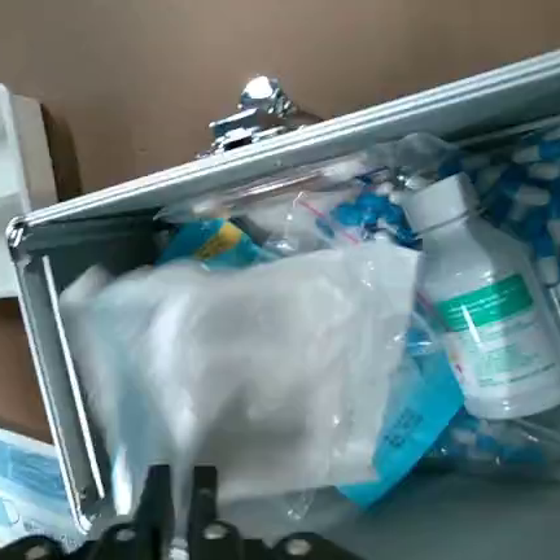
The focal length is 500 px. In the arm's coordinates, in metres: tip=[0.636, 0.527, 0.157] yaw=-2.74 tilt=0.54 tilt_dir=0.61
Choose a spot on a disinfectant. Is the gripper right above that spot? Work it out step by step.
Disinfectant: at (491, 313)
Going straight down, the gripper lands at: (337, 354)
Gap right in the picture ≈ 0.076 m
Gap up in the picture ≈ 0.044 m
Picture right, in the arm's axes = (cos(yaw), sin(yaw)) = (cos(-2.74), sin(-2.74)) = (-0.920, -0.391)
Picture up, in the arm's axes = (-sin(yaw), cos(yaw)) = (0.391, -0.920)
Move = gap right × picture right + gap up × picture up = 0.076 × (-0.920, -0.391) + 0.044 × (0.391, -0.920) = (-0.053, -0.070) m
Goal = tip + move = (0.636, 0.527) + (-0.053, -0.070) = (0.583, 0.457) m
Length of the move = √((-0.053)² + (-0.070)²) = 0.088 m
Lined up (within 0.02 m)? 0.088 ≥ 0.02, so no
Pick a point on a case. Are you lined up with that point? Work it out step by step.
Case: at (314, 141)
Going straight down, the gripper lands at: (337, 354)
Gap right in the picture ≈ 0.026 m, ignoring height (the point only appears left of the landing spot because of the viewpoint)
Gap up in the picture ≈ 0.104 m
Picture right, in the arm's axes = (cos(yaw), sin(yaw)) = (cos(-2.74), sin(-2.74)) = (-0.920, -0.391)
Picture up, in the arm's axes = (-sin(yaw), cos(yaw)) = (0.391, -0.920)
Move = gap right × picture right + gap up × picture up = 0.026 × (-0.920, -0.391) + 0.104 × (0.391, -0.920) = (0.017, -0.106) m
Goal = tip + move = (0.636, 0.527) + (0.017, -0.106) = (0.653, 0.421) m
Length of the move = √(0.017² + (-0.106)²) = 0.107 m
Lined up (within 0.02 m)? 0.107 ≥ 0.02, so no
